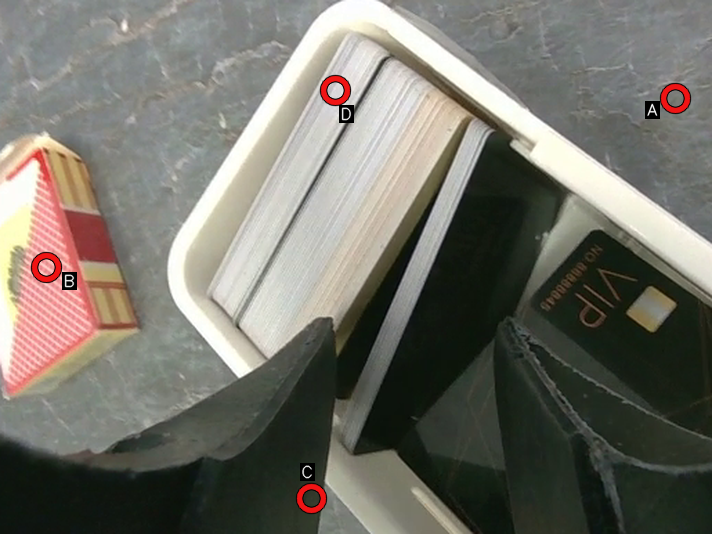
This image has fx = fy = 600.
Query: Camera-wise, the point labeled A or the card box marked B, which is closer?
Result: point labeled A
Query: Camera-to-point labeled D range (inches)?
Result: 6
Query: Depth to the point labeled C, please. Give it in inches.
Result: 5
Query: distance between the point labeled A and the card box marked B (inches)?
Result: 10
